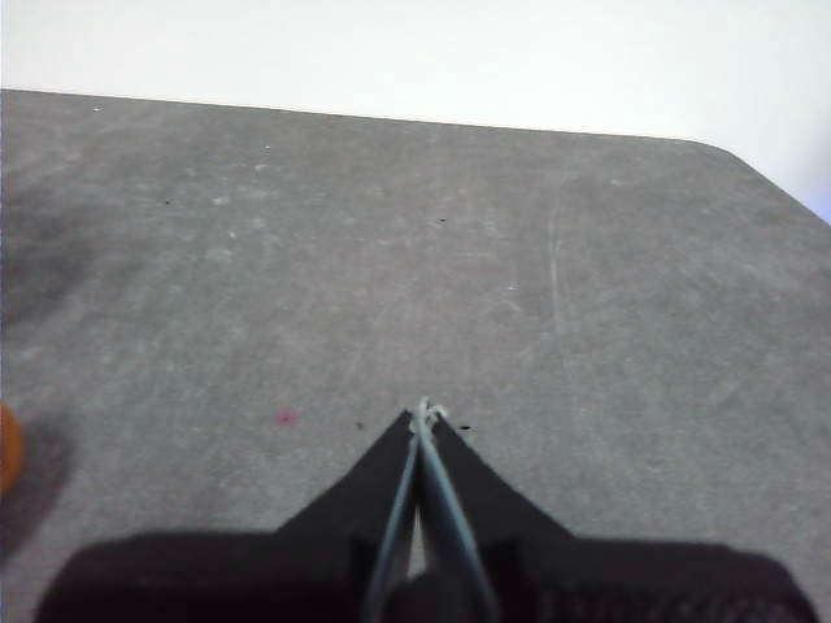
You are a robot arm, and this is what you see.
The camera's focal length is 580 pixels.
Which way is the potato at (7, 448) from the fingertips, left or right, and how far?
left: 16.4 cm
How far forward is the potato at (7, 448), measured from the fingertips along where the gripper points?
approximately 8.0 cm
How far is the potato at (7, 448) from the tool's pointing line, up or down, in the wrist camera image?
down: 6.2 cm
